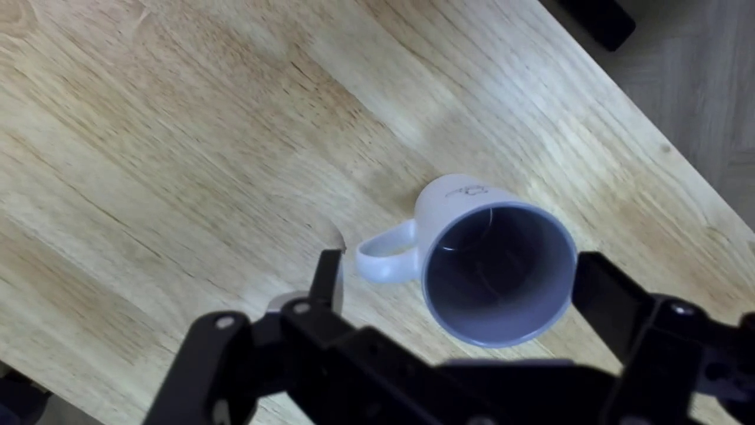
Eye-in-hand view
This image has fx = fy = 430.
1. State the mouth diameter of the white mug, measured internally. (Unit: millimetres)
Approx. 76 millimetres.
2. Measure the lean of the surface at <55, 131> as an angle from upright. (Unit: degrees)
Approx. 90°.
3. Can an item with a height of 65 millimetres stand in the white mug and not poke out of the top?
Yes.
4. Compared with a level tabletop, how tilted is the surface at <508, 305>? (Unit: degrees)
Approx. 89°.
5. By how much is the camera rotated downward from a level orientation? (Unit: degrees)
Approx. 75°.
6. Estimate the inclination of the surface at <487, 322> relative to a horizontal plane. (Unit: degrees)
Approx. 86°.
